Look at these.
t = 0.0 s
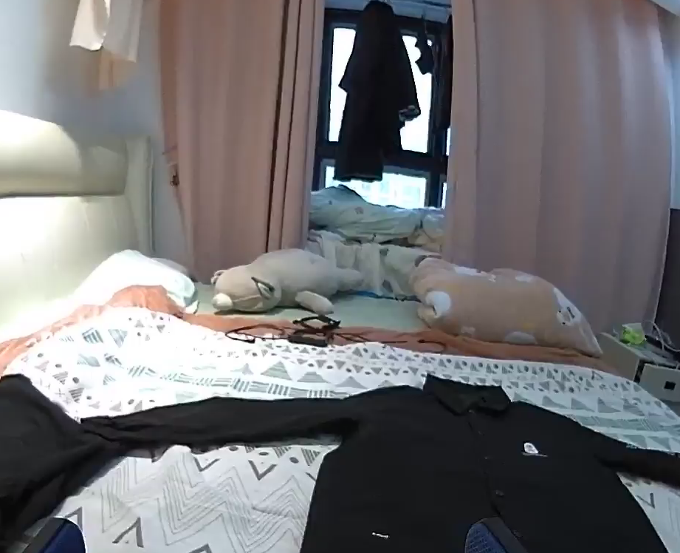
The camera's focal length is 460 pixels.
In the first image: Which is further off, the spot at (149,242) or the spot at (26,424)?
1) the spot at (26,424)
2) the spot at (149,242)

2

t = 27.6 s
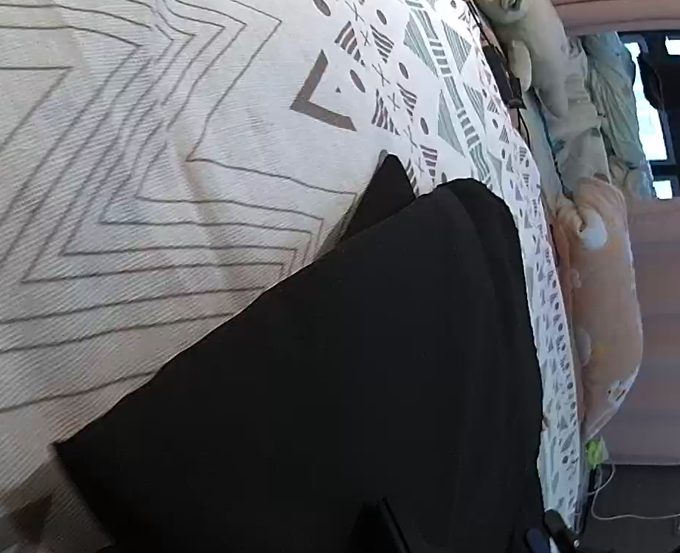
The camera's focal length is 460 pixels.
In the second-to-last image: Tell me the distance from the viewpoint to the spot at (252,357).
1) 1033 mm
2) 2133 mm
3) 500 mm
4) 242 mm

1

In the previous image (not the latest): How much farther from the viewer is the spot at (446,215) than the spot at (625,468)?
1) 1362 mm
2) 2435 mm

1

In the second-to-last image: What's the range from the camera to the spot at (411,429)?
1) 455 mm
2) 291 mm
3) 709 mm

3

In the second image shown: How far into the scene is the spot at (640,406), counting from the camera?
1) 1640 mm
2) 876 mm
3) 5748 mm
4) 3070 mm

1

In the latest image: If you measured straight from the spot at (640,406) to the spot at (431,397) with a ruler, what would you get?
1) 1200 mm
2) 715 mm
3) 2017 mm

3

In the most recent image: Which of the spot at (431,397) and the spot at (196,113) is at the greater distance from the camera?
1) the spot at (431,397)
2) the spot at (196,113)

1

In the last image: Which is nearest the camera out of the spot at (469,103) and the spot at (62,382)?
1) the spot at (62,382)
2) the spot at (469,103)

1

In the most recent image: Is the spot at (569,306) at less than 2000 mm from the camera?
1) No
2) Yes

2

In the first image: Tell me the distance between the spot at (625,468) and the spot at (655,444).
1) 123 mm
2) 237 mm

2

